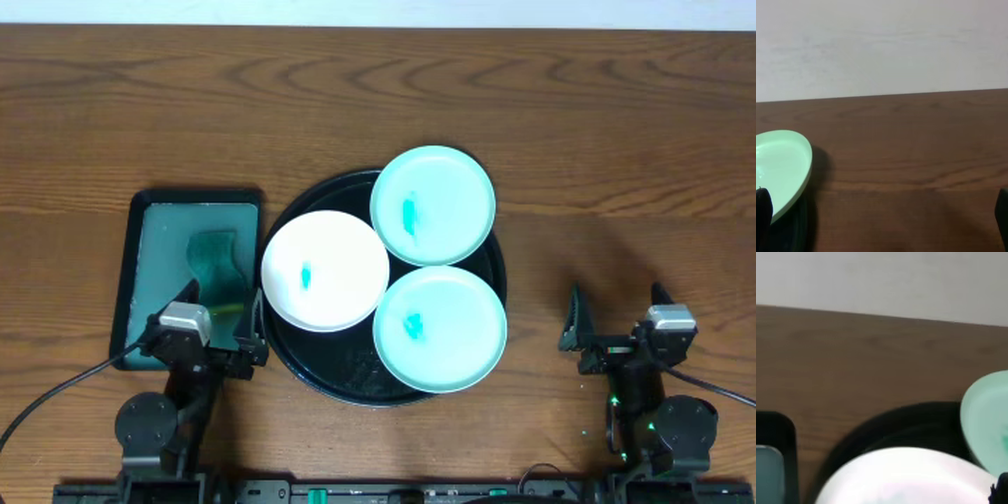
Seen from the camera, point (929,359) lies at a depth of 540 mm.
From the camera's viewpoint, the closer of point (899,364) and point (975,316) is point (899,364).
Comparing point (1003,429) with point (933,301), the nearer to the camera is point (1003,429).
